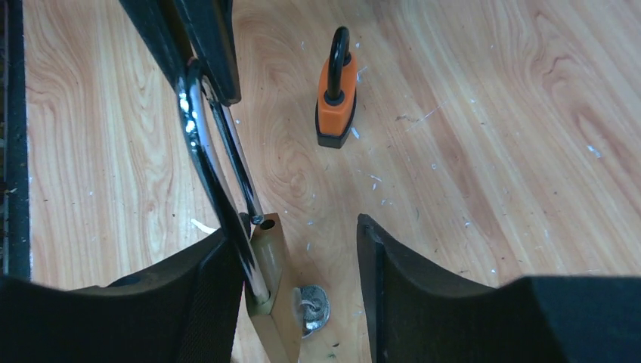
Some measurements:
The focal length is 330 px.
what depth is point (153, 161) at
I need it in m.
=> 0.210 m
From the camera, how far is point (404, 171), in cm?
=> 20.4 cm
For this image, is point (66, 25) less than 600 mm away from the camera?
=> Yes
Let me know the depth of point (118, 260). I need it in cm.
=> 19.0 cm
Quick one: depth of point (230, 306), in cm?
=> 10.9 cm
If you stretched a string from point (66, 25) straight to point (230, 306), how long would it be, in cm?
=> 26.8 cm
